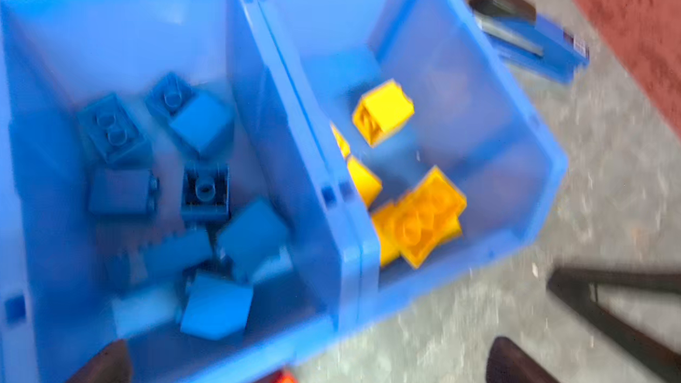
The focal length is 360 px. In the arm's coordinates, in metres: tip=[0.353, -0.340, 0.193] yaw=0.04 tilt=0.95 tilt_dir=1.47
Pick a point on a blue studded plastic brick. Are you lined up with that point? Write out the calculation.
Blue studded plastic brick: pixel (220, 299)
Going straight down, the gripper lands at: (265, 352)
Gap right in the image: about -0.029 m
Gap up in the image: about 0.028 m
Image right, in the arm's axes = (cos(yaw), sin(yaw)) = (cos(0.04), sin(0.04)) = (0.999, 0.040)
Image up, in the arm's axes = (-sin(yaw), cos(yaw)) = (-0.040, 0.999)
Move = gap right * image right + gap up * image up = -0.029 * (0.999, 0.040) + 0.028 * (-0.040, 0.999) = (-0.030, 0.027) m
New position = tip + move = (0.353, -0.340) + (-0.030, 0.027) = (0.323, -0.313) m
Length of the move = sqrt((-0.030)^2 + 0.027^2) = 0.040 m
Lined up (within 0.02 m)? 0.040 >= 0.02, so no
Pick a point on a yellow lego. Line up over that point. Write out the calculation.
Yellow lego: pixel (385, 108)
Going straight down, the gripper lands at: (265, 352)
Gap right in the image: about 0.096 m
Gap up in the image: about 0.174 m
Image right, in the arm's axes = (cos(yaw), sin(yaw)) = (cos(0.04), sin(0.04)) = (0.999, 0.040)
Image up, in the arm's axes = (-sin(yaw), cos(yaw)) = (-0.040, 0.999)
Move = gap right * image right + gap up * image up = 0.096 * (0.999, 0.040) + 0.174 * (-0.040, 0.999) = (0.089, 0.178) m
New position = tip + move = (0.353, -0.340) + (0.089, 0.178) = (0.442, -0.162) m
Length of the move = sqrt(0.089^2 + 0.178^2) = 0.199 m
Lined up before the move (within 0.02 m)? 0.199 >= 0.02, so no
